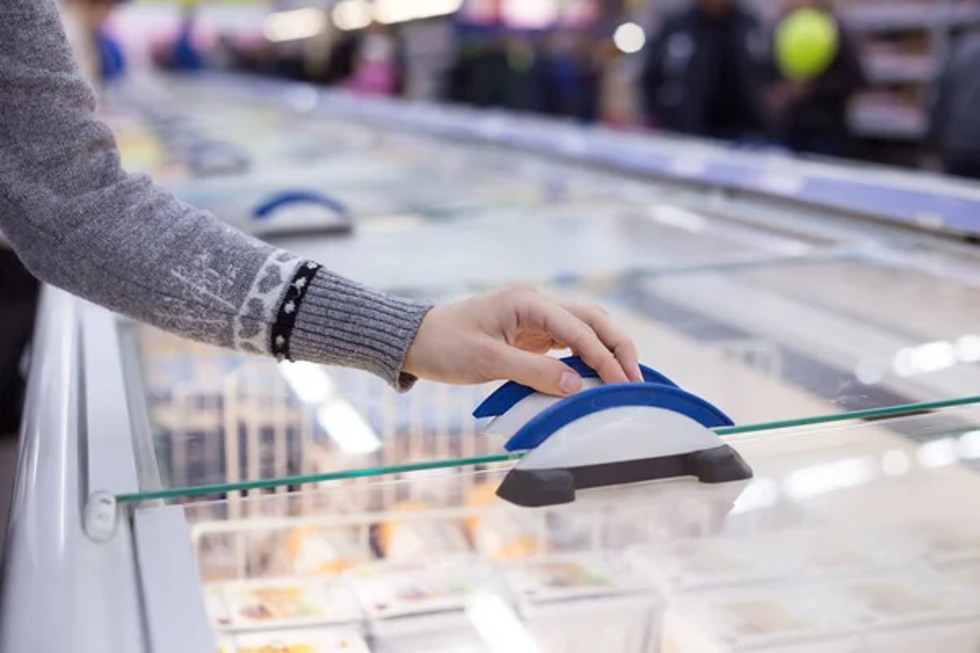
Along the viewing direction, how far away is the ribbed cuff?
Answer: roughly 4.2 ft
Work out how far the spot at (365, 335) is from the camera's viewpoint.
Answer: roughly 4.2 ft
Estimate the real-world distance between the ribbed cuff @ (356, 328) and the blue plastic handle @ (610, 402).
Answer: roughly 0.6 ft
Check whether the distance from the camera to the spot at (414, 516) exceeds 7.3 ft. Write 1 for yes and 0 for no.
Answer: 0
